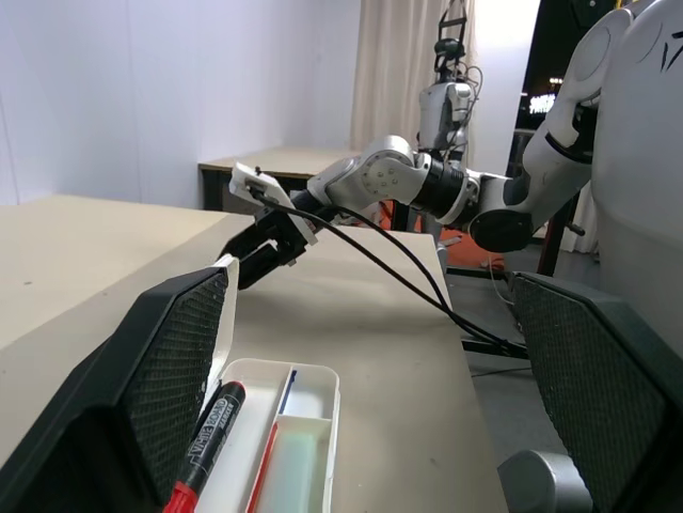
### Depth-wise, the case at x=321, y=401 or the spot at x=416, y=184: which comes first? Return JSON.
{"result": "case at x=321, y=401"}

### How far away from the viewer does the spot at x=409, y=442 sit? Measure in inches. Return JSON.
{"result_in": 11.8}

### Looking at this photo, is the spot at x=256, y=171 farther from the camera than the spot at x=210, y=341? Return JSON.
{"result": true}

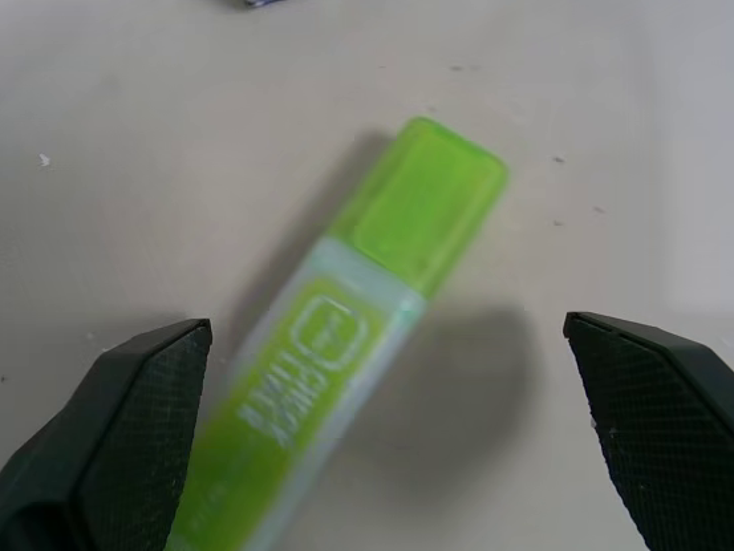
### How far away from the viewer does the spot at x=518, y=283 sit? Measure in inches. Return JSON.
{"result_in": 4.9}

